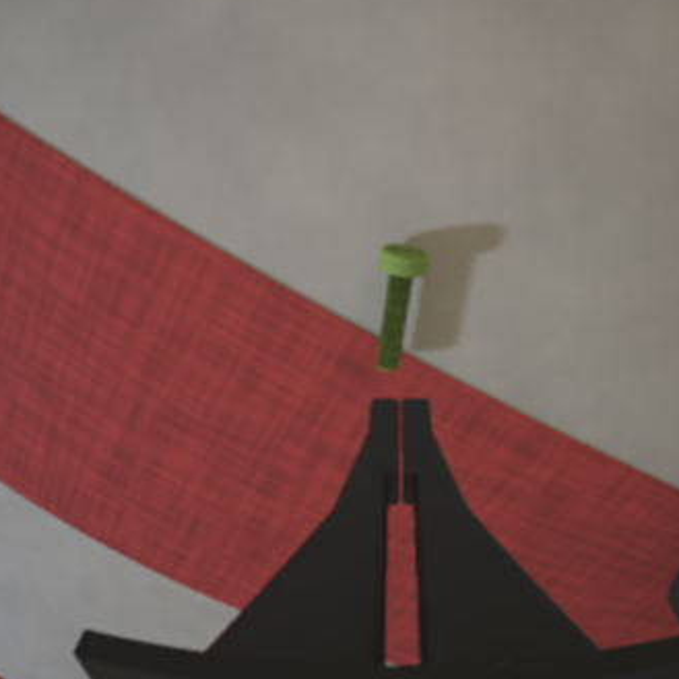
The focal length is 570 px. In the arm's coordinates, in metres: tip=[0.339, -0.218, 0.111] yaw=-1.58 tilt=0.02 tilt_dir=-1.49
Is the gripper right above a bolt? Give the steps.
Bolt: pixel (401, 271)
Going straight down, the gripper lands at: (396, 311)
Offset right in the picture ≈ 0.002 m
Offset up in the picture ≈ 0.019 m
Picture right, in the arm's axes = (cos(yaw), sin(yaw)) = (cos(-1.58), sin(-1.58)) = (-0.009, -1.000)
Picture up, in the arm's axes = (-sin(yaw), cos(yaw)) = (1.000, -0.009)
Move = offset right * picture right + offset up * picture up = 0.002 * (-0.009, -1.000) + 0.019 * (1.000, -0.009) = (0.019, -0.002) m
Target = tip + move = (0.339, -0.218) + (0.019, -0.002) = (0.358, -0.220) m
Distance to move = sqrt(0.019^2 + (-0.002)^2) = 0.019 m
Lined up (within 0.02 m)? 0.019 < 0.02, so yes
